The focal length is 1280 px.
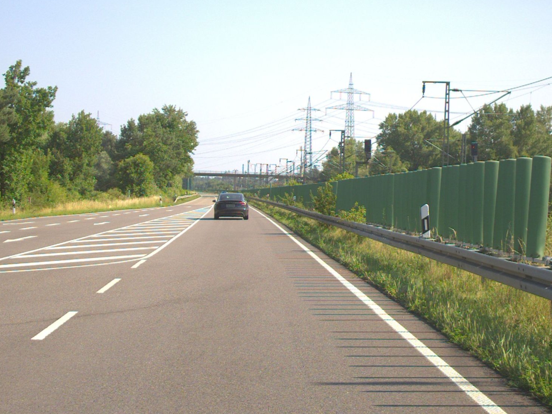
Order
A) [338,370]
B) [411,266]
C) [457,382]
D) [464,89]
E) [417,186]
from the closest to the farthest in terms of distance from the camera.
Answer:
1. [457,382]
2. [338,370]
3. [411,266]
4. [417,186]
5. [464,89]

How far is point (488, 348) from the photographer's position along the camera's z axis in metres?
12.0

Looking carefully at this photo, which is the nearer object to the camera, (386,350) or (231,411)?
(231,411)

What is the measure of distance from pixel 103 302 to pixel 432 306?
14.7ft

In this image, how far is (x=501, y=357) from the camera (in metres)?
11.5

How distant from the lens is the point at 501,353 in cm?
1155

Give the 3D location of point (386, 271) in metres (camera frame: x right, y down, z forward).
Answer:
(1.94, 1.12, 22.39)

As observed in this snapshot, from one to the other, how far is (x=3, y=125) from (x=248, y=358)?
5881cm

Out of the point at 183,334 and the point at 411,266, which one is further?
the point at 411,266

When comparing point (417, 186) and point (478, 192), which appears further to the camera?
point (417, 186)

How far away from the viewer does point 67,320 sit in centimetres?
1482

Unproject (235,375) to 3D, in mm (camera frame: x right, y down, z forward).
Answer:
(-335, 1391, 10606)

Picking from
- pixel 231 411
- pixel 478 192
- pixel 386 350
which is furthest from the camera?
pixel 478 192

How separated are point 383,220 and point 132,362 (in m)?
21.5

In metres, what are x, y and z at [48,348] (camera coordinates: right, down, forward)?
(-2.19, 1.35, 12.30)

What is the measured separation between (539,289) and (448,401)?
4.58 meters

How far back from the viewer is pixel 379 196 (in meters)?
33.5

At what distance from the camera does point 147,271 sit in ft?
77.2

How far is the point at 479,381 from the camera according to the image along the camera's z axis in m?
10.4

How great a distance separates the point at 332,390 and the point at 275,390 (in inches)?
17.5

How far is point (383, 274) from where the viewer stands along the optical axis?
21.9 meters

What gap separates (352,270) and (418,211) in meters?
2.18

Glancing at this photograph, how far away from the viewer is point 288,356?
11.9 metres
